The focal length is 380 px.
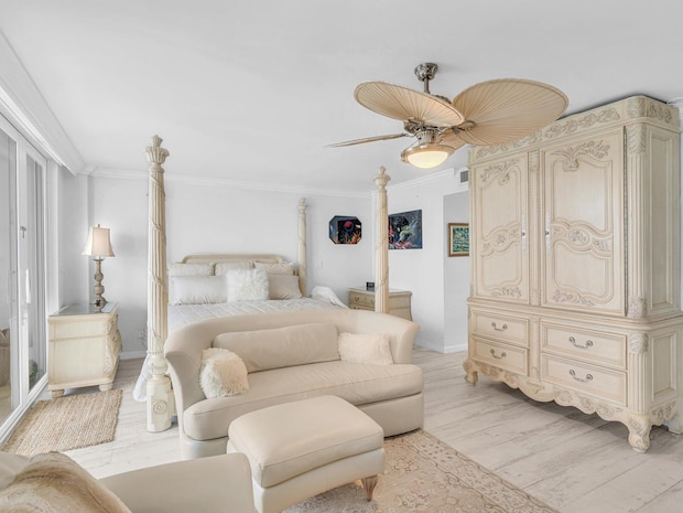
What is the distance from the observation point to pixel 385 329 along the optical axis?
2998 mm

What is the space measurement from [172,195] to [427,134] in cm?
390

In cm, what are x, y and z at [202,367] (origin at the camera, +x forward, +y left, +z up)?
(233, 87, -69)

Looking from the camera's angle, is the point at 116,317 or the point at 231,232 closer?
the point at 116,317

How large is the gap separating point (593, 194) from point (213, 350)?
286 centimetres

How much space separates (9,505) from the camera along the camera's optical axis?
0.63 meters

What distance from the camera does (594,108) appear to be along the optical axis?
2667 millimetres

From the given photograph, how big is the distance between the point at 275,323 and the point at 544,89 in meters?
2.38

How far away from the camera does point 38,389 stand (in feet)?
11.1

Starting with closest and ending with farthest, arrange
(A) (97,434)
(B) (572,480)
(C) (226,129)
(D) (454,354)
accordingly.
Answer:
(B) (572,480)
(A) (97,434)
(C) (226,129)
(D) (454,354)

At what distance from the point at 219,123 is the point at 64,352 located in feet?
8.10

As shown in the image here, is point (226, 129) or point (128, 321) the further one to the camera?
point (128, 321)

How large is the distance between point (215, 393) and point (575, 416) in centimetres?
268

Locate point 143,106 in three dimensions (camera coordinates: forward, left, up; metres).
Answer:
(2.65, 1.39, 1.05)

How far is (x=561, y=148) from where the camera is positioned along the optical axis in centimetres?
285

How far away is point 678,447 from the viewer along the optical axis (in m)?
2.44

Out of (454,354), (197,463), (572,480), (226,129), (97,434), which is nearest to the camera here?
(197,463)

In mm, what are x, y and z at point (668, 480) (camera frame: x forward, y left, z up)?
(2081, -1815, -1244)

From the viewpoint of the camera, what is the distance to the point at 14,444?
249 centimetres

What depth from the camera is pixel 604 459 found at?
2.30 meters

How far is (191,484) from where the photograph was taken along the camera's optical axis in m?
1.17

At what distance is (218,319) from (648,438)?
301 cm

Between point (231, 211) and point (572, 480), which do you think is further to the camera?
point (231, 211)
